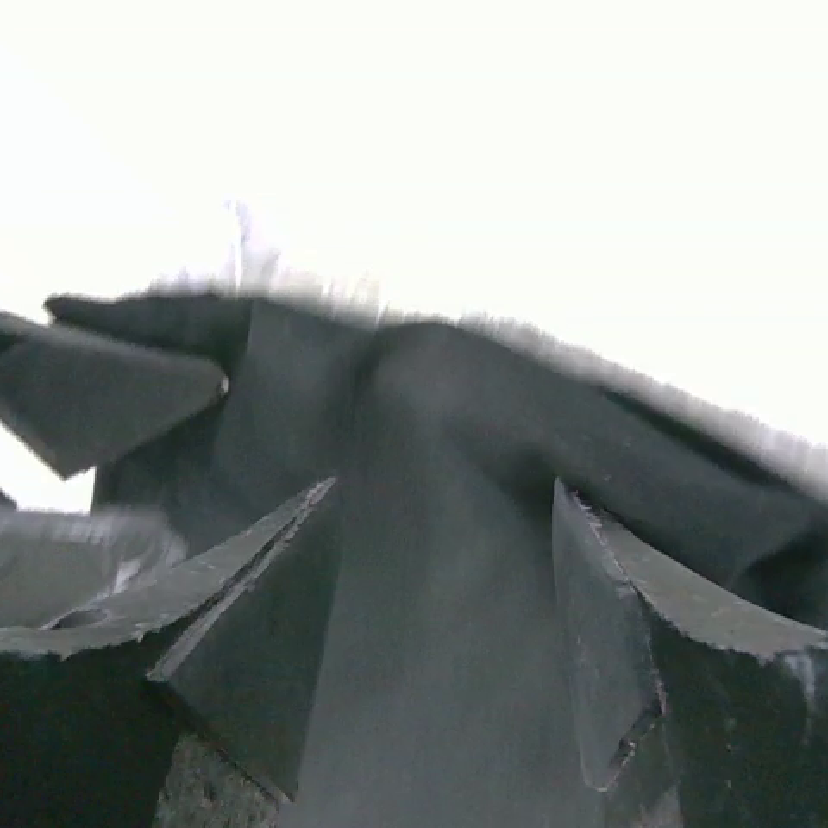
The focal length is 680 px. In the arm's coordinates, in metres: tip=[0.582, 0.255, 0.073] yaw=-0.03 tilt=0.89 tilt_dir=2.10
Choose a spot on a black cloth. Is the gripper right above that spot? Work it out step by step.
Black cloth: at (445, 432)
Going straight down, the gripper lands at: (530, 461)
Offset right in the picture: about -0.026 m
Offset up in the picture: about 0.006 m
Picture right, in the arm's axes = (cos(yaw), sin(yaw)) = (cos(-0.03), sin(-0.03)) = (1.000, -0.030)
Picture up, in the arm's axes = (-sin(yaw), cos(yaw)) = (0.030, 1.000)
Move = offset right * picture right + offset up * picture up = -0.026 * (1.000, -0.030) + 0.006 * (0.030, 1.000) = (-0.026, 0.007) m
Target = tip + move = (0.582, 0.255) + (-0.026, 0.007) = (0.556, 0.262) m
Distance to move = sqrt((-0.026)^2 + 0.007^2) = 0.027 m
Lined up (within 0.02 m)? 0.027 >= 0.02, so no
